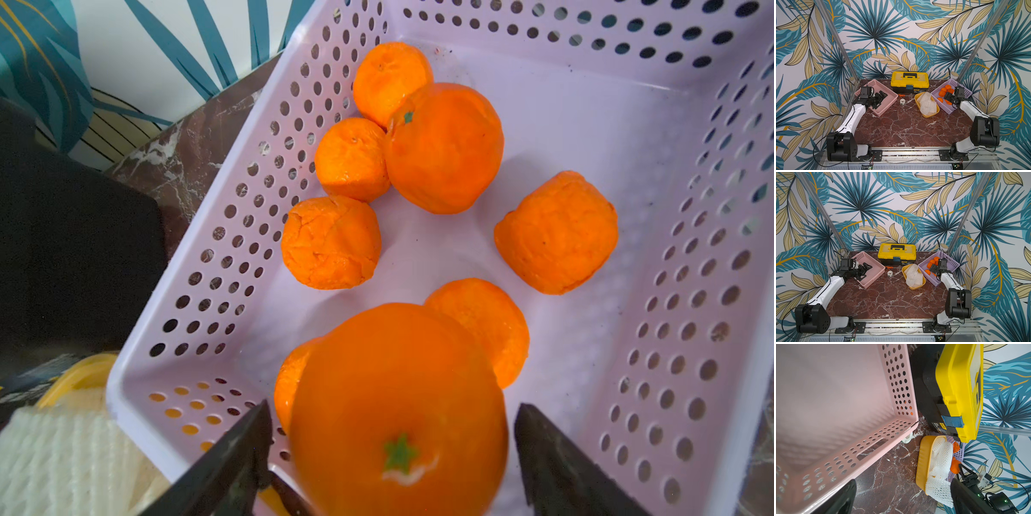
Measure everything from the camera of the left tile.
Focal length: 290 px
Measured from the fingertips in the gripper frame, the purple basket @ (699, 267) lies 0.146 m to the right, 0.021 m up and 0.059 m forward.
